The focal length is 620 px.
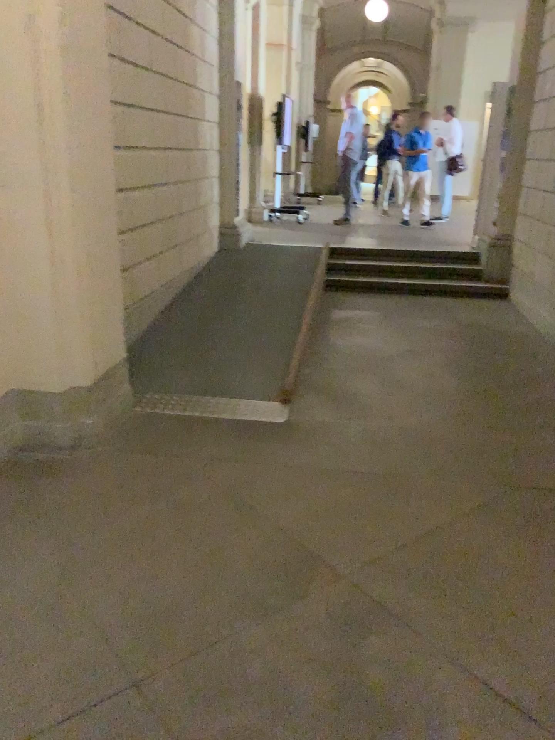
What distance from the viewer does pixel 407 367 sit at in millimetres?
4512

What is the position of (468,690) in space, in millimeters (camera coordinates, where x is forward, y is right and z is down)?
(1814, 565, 968)

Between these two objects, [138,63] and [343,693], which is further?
[138,63]

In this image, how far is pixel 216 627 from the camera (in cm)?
203

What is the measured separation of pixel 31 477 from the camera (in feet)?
9.49

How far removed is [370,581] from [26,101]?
243 centimetres

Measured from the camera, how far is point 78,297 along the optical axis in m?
3.08

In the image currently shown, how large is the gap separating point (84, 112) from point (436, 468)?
242cm

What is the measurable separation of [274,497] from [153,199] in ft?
8.99

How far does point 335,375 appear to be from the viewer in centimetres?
430

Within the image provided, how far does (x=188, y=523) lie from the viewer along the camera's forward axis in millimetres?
2586

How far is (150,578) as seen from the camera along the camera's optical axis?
2250mm

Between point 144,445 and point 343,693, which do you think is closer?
point 343,693

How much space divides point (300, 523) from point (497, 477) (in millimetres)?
1077

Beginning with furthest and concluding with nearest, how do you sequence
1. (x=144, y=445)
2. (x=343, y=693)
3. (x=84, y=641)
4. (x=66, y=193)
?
(x=144, y=445)
(x=66, y=193)
(x=84, y=641)
(x=343, y=693)

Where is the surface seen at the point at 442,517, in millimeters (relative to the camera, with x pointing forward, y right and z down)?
(2680, 721, 676)

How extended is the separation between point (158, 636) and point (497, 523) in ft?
4.89

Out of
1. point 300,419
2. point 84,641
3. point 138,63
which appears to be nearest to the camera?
point 84,641

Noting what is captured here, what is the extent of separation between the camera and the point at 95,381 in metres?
3.30

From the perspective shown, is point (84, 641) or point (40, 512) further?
point (40, 512)

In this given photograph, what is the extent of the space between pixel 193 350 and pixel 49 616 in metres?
2.63

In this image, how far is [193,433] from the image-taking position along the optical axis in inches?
134

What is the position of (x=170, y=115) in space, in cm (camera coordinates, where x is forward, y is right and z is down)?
(495, -85, -198)
